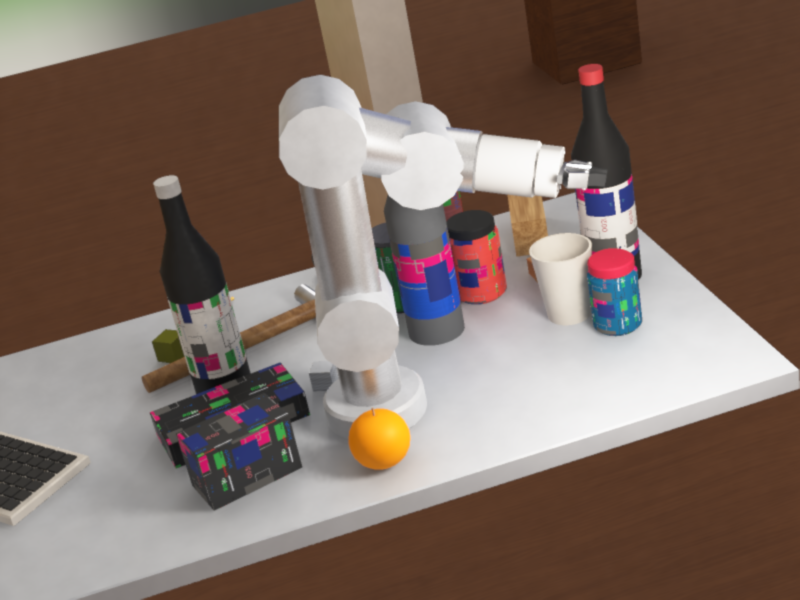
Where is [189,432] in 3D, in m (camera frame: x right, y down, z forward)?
(-0.241, 0.152, 1.537)

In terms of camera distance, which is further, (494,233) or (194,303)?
(494,233)

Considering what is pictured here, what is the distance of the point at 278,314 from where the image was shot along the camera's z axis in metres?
1.91

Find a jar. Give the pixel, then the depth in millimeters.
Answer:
(477,256), 1794 millimeters

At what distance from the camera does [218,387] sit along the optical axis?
1694 mm

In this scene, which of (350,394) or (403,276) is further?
(403,276)

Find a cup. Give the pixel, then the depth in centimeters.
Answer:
(563,276), 170.1 centimeters

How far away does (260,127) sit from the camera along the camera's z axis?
483.8 centimetres

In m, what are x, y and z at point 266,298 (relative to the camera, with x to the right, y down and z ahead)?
(-0.196, -0.002, 1.964)

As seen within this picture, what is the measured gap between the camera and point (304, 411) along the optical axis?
166.0 centimetres

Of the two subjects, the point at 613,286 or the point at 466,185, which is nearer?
the point at 466,185

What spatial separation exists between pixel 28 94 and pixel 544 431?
15.140 ft

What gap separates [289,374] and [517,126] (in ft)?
9.35

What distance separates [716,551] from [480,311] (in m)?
0.91

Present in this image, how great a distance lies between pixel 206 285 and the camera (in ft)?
5.42

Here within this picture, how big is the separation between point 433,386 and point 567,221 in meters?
0.46

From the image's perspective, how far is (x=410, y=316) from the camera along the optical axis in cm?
175.5

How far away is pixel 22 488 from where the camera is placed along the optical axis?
161.1 centimetres

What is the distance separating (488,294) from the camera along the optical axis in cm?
182.3
